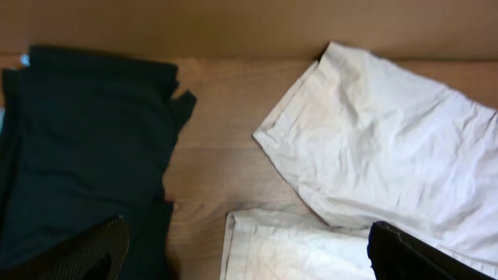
> From the wrist camera view, is the black garment at (94, 120) on the gripper's left side?
A. No
B. Yes
B
